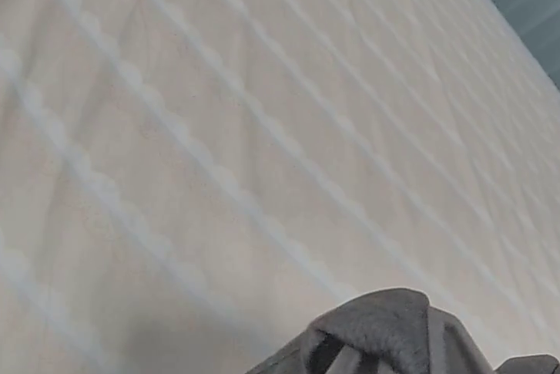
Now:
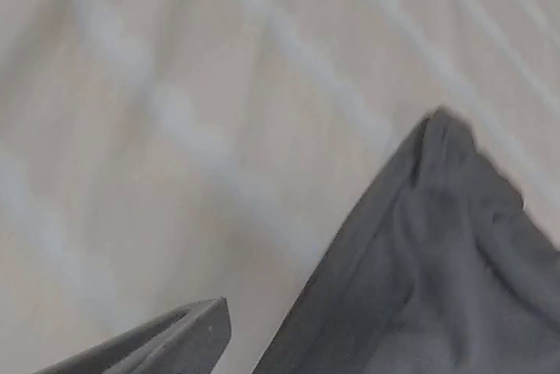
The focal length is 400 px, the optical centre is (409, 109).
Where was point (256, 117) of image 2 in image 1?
[51, 241]
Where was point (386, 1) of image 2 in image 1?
[177, 130]
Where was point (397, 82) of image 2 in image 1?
[178, 204]
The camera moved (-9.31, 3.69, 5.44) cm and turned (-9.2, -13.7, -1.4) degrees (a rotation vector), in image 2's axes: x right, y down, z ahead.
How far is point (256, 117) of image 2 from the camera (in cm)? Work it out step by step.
Match in image 1: (51, 241)
Lens distortion: too large to triangulate
Estimated depth: about 18.8 cm
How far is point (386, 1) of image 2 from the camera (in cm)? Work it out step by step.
Match in image 1: (177, 130)
Lens distortion: too large to triangulate
Estimated depth: about 26.8 cm
